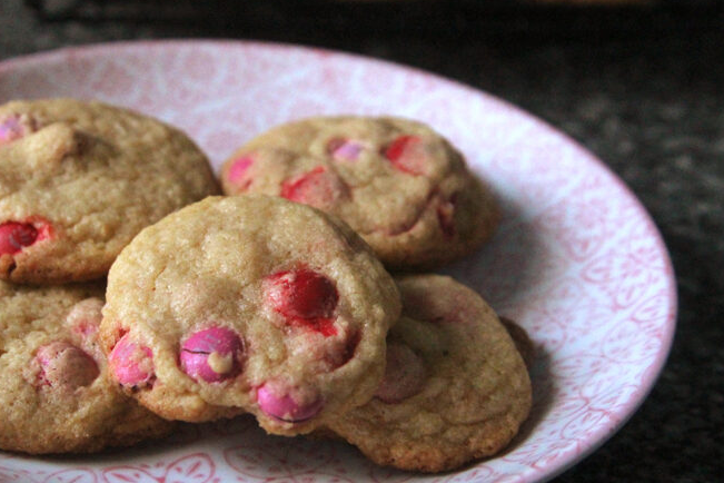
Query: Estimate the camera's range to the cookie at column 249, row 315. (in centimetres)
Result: roughly 32.9 cm
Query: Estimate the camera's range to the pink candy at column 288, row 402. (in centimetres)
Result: roughly 31.7 cm
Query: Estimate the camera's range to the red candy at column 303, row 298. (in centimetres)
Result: roughly 33.0 cm
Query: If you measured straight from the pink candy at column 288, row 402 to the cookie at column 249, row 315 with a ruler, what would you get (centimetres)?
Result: roughly 2.3 cm
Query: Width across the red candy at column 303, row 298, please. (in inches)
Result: roughly 0.7 in
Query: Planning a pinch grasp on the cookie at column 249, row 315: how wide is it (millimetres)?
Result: roughly 61 mm
